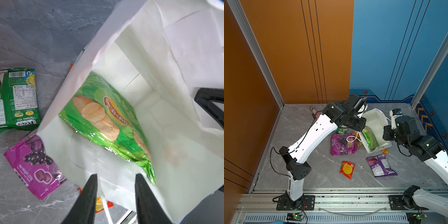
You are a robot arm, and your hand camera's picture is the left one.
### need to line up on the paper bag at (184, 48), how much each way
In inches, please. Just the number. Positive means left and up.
[-2.5, +3.3]

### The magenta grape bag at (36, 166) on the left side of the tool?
Yes.

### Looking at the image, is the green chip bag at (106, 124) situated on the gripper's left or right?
left

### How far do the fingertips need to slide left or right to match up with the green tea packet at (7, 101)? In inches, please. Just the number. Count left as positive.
+10.6

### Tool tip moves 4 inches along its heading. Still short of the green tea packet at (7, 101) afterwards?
Yes.

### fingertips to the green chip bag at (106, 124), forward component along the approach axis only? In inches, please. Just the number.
3.2

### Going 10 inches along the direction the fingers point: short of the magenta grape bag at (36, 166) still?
No.

